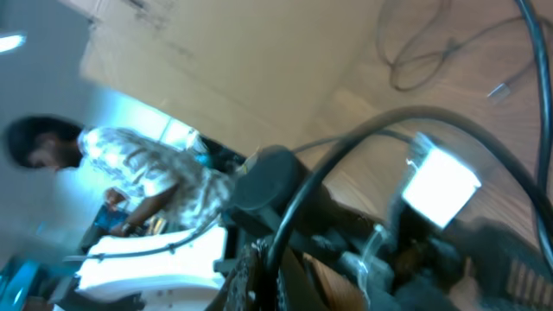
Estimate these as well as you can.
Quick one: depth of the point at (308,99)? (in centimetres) 92.5 cm
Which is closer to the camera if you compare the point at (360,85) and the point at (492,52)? the point at (492,52)
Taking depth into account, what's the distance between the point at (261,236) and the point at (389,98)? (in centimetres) 56.9 cm
